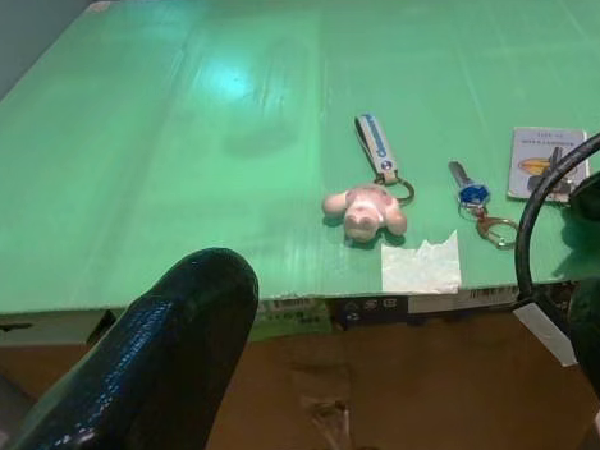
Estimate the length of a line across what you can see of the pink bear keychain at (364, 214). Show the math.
Physical size ≈ 3.3 cm
Edges: (360, 187), (369, 241)
Apparent size = √((369 - 360)² + (241 - 187)²) = 55 px
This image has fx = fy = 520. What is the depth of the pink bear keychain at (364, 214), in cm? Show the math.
Depth = focal length · physical size / apparent size = 520 · 3.3 / 55 = 31.2 cm
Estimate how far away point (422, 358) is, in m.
0.378
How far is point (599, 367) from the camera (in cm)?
9.0
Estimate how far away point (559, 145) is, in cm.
36.7
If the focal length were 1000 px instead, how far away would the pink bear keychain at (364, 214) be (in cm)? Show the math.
Depth = focal length · physical size / apparent size = 1000 · 3.3 / 55 = 60.0 cm
